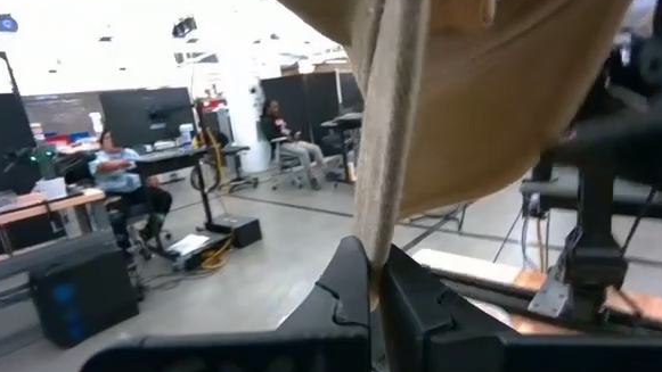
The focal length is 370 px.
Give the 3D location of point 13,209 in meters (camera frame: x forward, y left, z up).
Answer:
(2.148, 1.820, -0.138)

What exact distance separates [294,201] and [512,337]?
4.50m

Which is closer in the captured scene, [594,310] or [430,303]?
[430,303]

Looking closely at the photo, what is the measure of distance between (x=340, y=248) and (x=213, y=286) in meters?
2.87

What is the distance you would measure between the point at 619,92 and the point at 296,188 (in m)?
4.90

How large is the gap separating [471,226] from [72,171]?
3158mm

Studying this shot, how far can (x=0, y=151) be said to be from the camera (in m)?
2.59

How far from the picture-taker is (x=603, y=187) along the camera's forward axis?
1.758ft

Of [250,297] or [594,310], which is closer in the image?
[594,310]

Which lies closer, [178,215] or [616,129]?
[616,129]

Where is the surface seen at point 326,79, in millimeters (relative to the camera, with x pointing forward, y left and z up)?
(5060, 59, 1457)

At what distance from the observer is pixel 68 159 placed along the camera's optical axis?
8.744 feet

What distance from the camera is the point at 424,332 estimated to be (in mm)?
60

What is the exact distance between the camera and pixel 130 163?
9.223 feet

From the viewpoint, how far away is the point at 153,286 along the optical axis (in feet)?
9.32

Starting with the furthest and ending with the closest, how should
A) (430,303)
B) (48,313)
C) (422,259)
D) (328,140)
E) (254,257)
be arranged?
(328,140), (254,257), (48,313), (422,259), (430,303)

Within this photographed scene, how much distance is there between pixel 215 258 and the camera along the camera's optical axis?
3.17 meters

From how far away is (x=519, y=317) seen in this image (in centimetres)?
65.2

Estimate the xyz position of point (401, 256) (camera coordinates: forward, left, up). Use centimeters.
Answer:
(9.3, -1.8, -1.8)

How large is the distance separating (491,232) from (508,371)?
329.5 cm

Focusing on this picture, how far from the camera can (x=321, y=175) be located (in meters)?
5.05

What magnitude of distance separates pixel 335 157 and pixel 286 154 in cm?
68.7

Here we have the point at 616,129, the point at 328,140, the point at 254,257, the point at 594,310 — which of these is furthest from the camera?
the point at 328,140
